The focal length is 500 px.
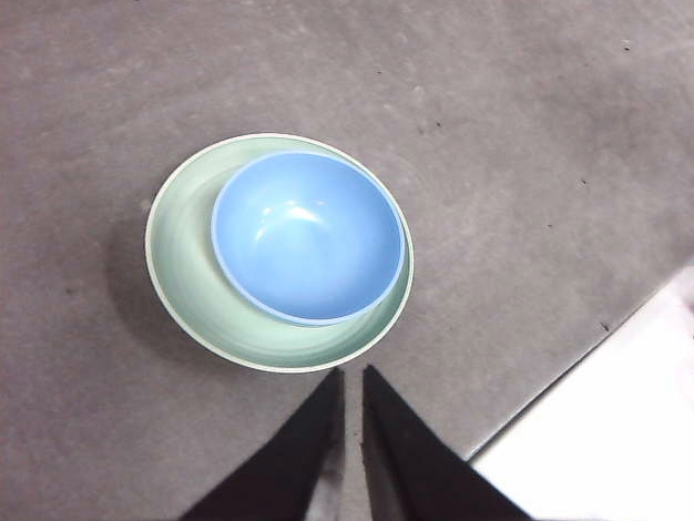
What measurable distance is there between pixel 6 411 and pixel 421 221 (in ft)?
1.093

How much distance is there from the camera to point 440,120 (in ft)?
1.671

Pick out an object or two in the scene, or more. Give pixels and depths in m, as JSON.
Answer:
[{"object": "desk", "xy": [524, 161], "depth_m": 0.516}, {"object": "blue bowl", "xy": [307, 238], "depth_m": 0.393}, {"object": "green plate", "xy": [185, 283], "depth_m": 0.333}]

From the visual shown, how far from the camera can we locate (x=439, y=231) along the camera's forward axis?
45.0 centimetres

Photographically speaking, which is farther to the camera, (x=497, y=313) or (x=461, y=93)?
(x=461, y=93)

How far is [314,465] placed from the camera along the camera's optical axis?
0.080m

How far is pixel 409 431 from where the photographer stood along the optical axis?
8.9 cm

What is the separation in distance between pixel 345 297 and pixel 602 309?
25.5 centimetres

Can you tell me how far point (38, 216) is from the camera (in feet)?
1.204

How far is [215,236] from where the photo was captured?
13.44 inches

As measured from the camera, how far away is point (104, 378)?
1.089ft

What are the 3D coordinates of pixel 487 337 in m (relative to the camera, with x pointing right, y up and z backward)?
(0.116, -0.064, -0.416)

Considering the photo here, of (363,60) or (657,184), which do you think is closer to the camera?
(363,60)

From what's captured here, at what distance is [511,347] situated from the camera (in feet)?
1.372

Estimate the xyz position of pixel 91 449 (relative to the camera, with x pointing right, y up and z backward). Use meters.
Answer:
(-0.157, -0.116, -0.313)

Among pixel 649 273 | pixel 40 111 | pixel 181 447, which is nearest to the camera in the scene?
pixel 181 447

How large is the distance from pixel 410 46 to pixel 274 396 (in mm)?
399

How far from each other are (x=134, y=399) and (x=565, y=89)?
54.9cm
